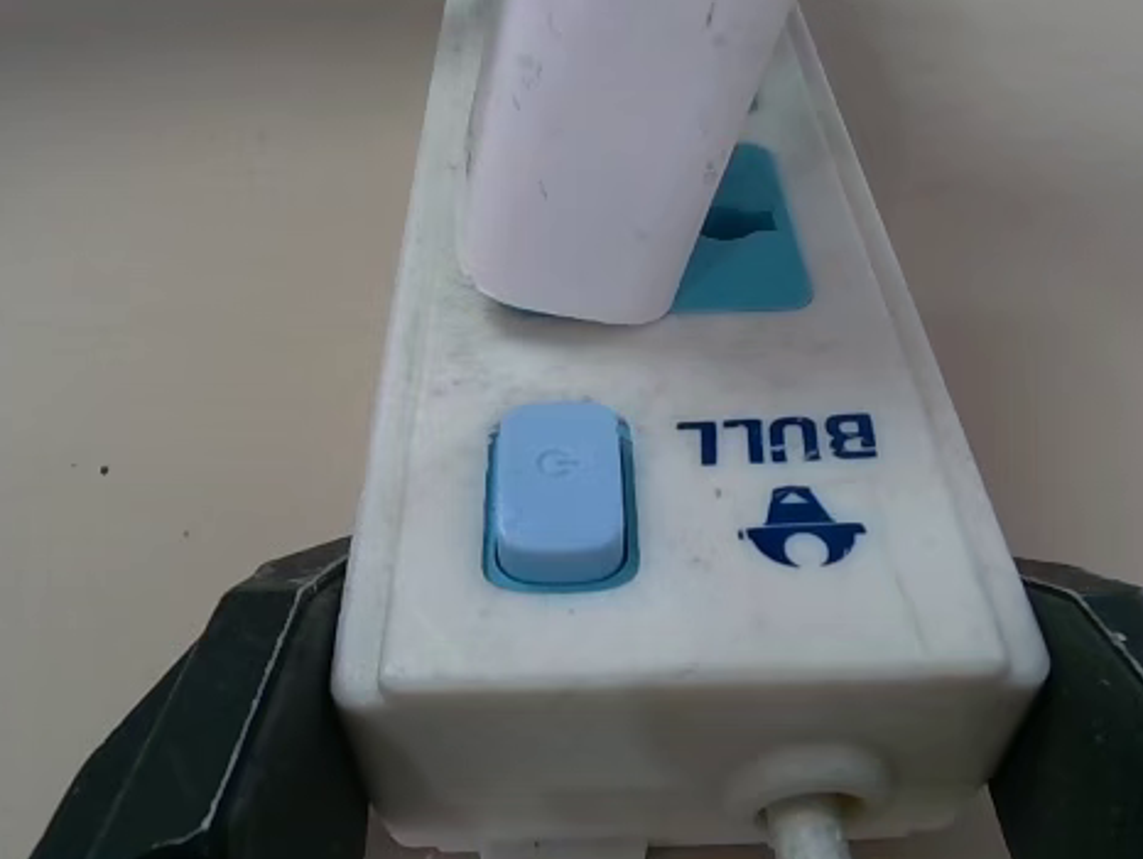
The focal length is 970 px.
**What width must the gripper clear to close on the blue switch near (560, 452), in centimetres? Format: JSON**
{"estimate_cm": 1.1}

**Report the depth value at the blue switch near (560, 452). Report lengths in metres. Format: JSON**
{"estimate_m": 0.082}

